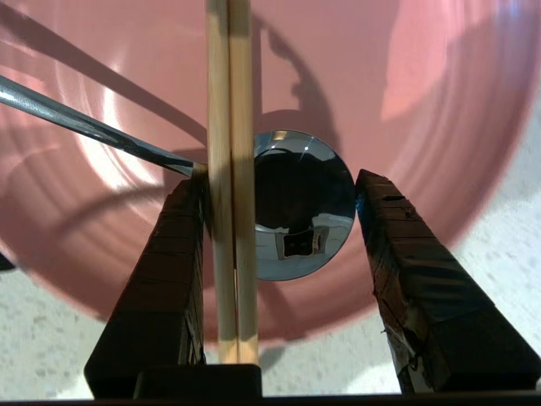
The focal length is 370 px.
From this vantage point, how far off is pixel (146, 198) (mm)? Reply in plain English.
The camera is 142mm from pixel (146, 198).
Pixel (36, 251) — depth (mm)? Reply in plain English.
119mm, roughly.
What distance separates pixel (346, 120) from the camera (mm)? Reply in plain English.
I'd say 152mm.
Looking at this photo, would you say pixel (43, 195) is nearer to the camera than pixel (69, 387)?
yes
